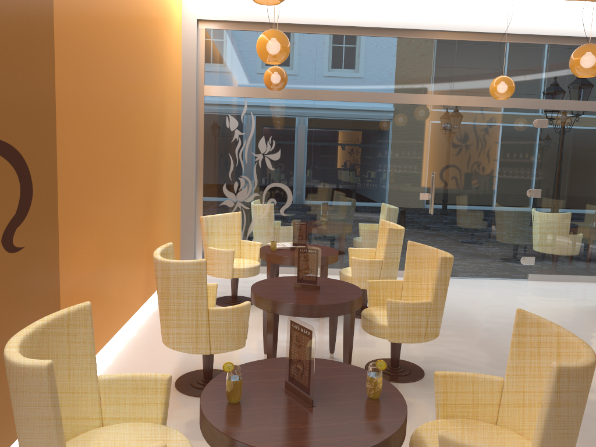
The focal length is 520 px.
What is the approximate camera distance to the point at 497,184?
7.48 m

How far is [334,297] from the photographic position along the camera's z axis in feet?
12.5

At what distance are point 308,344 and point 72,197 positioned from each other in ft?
7.16

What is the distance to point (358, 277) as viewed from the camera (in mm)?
5391

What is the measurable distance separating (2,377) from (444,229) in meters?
6.15

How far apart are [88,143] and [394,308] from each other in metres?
2.53

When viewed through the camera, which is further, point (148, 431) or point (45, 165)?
point (45, 165)

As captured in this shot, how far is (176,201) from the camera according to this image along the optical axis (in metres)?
6.96

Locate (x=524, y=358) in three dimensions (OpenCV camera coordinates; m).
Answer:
(1.05, 0.62, 2.39)

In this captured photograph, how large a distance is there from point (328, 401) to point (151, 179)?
4.01m

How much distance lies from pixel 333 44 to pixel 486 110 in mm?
2367

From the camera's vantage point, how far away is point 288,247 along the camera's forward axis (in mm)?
5782

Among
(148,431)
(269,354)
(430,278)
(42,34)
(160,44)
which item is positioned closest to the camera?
(148,431)

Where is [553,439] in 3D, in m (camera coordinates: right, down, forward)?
(0.91, 0.77, 1.84)

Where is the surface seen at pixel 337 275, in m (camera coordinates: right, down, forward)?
(0.58, 0.76, 7.57)

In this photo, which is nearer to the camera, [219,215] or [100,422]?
[100,422]

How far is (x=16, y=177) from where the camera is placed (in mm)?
2739

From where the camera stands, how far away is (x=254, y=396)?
218cm

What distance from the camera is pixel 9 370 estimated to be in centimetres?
172

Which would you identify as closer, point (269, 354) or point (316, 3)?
point (269, 354)

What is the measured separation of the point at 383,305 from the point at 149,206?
2.74 meters

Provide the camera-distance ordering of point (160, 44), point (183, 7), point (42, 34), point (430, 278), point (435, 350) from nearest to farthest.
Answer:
point (42, 34), point (430, 278), point (435, 350), point (160, 44), point (183, 7)

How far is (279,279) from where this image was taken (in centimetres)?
431
